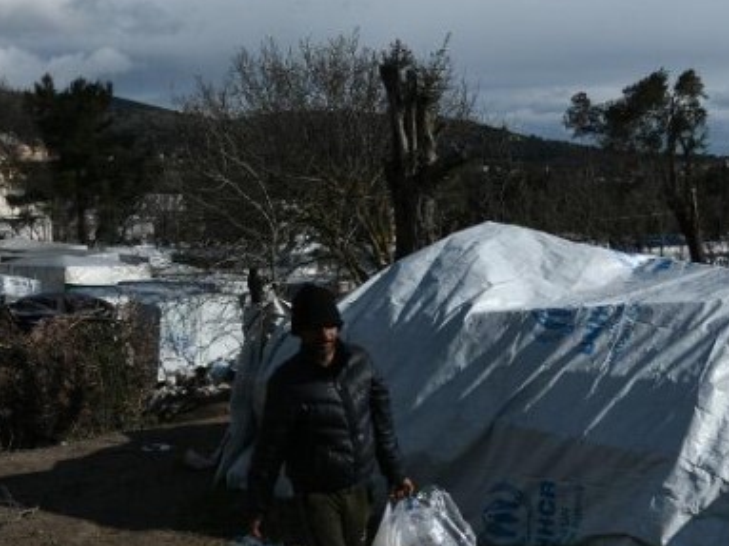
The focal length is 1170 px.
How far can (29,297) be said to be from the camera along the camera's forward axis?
13493 millimetres

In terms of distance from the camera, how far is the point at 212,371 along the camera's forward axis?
14438 millimetres

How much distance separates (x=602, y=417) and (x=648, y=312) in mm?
757

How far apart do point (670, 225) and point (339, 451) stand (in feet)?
84.6

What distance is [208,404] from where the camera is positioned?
1326 centimetres

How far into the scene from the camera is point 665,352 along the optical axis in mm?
6457

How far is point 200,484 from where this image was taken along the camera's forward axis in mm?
8148

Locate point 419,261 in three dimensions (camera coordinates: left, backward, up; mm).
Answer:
(-364, -7797, 78)

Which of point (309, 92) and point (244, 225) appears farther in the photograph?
point (309, 92)

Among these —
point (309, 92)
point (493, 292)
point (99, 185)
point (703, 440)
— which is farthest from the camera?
point (99, 185)

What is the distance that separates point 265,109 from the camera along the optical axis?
21.6 m

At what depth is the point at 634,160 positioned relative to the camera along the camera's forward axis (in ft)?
99.1

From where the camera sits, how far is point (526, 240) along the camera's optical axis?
26.2 ft

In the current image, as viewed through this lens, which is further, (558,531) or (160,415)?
(160,415)

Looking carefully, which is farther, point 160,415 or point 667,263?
point 160,415

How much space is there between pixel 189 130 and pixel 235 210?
13.7 feet

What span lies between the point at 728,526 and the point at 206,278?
1350 cm

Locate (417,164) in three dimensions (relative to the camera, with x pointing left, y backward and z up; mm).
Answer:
(-511, -11300, 1049)

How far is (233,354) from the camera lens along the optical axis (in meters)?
17.6

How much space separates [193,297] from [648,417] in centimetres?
1195

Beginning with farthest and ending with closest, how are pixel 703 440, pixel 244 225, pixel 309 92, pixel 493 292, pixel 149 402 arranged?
pixel 309 92
pixel 244 225
pixel 149 402
pixel 493 292
pixel 703 440

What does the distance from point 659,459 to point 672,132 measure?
41.1 ft

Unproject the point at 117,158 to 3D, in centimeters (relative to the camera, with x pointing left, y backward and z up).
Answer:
(941, -4421, 434)
